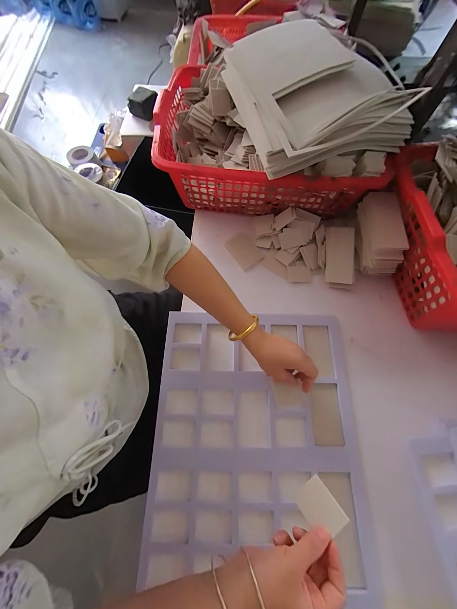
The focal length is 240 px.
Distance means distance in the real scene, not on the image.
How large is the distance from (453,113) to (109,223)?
3.185 ft

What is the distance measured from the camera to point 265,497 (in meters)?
0.411

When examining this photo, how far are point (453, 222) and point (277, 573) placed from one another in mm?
570

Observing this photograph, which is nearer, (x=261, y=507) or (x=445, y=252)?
(x=445, y=252)

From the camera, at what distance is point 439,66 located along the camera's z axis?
0.347m

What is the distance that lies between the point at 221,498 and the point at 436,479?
0.333 m

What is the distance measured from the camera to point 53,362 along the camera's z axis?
21.6 centimetres

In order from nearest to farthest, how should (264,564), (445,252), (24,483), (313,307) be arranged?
(24,483) → (264,564) → (445,252) → (313,307)

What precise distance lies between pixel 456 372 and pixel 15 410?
24.65 inches

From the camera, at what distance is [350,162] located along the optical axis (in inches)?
16.47

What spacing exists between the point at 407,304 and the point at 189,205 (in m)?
0.537

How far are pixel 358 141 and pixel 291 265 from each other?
25.8 cm

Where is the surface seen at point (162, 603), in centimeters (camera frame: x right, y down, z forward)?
(-6.7, 30.3, 27.5)

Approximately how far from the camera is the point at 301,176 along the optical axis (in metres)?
0.428

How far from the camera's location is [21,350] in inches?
7.65

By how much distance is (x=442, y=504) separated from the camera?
1.249ft

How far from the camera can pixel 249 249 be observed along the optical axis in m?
0.556

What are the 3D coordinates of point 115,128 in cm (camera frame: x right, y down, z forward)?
(-69.0, -109.5, 136.8)

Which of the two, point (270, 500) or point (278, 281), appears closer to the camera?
point (270, 500)

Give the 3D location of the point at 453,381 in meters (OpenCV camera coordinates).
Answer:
(0.401, 0.131, 0.437)

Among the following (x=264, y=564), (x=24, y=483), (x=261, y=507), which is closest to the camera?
(x=24, y=483)

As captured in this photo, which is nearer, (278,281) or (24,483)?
(24,483)

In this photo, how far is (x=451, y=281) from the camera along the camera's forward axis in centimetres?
36.6
